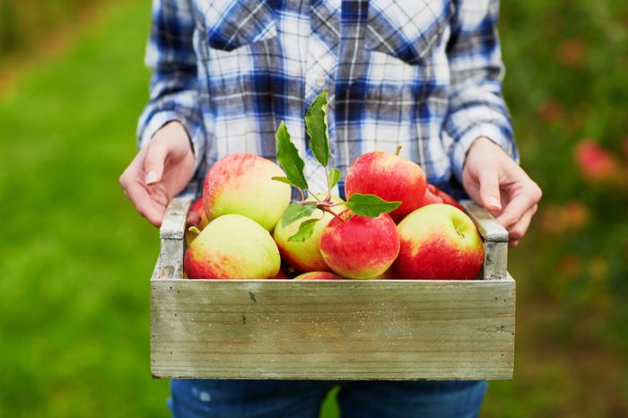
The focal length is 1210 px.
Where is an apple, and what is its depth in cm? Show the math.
Pixel: (232, 251)
Edge pixels: (185, 254), (277, 249)
Apparent size = sqrt((277 - 185)**2 + (254 - 249)**2) = 92 px
Real size ~ 7.9 cm
Depth = focal length * real size / apparent size = 1210 * 7.9 / 92 = 103.9 cm
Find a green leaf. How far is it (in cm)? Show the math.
Pixel: (318, 128)
Edge pixels: (318, 94), (324, 166)
Apparent size = sqrt((324 - 318)**2 + (166 - 94)**2) = 72 px
Real size ~ 6.1 cm
Depth = focal length * real size / apparent size = 1210 * 6.1 / 72 = 102.5 cm
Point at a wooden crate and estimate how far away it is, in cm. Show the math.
Pixel: (331, 320)
Edge pixels: (151, 320), (514, 323)
Apparent size = sqrt((514 - 151)**2 + (323 - 320)**2) = 363 px
Real size ~ 30.1 cm
Depth = focal length * real size / apparent size = 1210 * 30.1 / 363 = 100.3 cm
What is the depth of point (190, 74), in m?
1.332
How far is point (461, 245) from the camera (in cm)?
103.6
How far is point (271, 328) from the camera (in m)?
0.995
